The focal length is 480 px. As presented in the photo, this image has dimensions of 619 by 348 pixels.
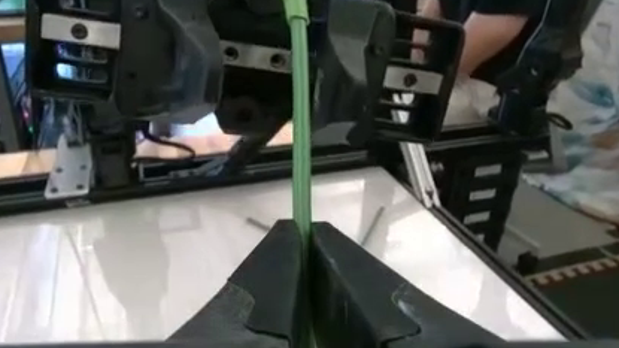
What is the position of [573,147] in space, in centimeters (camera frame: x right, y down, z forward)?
(127.3, -13.3, 247.8)

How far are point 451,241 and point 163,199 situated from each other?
342 millimetres

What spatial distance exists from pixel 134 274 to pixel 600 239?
7.098ft

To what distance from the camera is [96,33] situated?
0.185 metres

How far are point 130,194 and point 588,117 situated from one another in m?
2.382

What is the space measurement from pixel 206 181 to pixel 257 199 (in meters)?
0.071

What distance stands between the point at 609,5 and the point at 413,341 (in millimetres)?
2661

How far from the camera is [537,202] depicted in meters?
2.391

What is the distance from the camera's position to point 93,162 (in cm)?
57.0

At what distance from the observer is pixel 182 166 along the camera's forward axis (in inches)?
24.91

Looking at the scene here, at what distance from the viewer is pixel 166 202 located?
58.4cm

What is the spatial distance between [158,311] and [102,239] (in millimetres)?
137

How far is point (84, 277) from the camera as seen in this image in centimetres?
45.5

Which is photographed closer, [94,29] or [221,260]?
[94,29]

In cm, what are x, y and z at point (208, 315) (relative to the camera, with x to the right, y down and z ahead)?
(-1.4, 1.9, 6.5)

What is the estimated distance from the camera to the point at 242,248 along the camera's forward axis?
514 mm

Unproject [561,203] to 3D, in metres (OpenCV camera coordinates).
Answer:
(1.171, 0.138, 2.389)

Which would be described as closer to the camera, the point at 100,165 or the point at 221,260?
the point at 221,260

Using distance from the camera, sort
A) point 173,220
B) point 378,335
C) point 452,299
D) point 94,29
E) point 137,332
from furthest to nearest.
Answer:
point 173,220 → point 452,299 → point 137,332 → point 94,29 → point 378,335

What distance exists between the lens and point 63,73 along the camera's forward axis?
183mm

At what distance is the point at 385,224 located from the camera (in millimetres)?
570

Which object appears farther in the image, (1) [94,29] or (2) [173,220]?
(2) [173,220]

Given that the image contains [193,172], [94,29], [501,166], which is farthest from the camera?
[501,166]
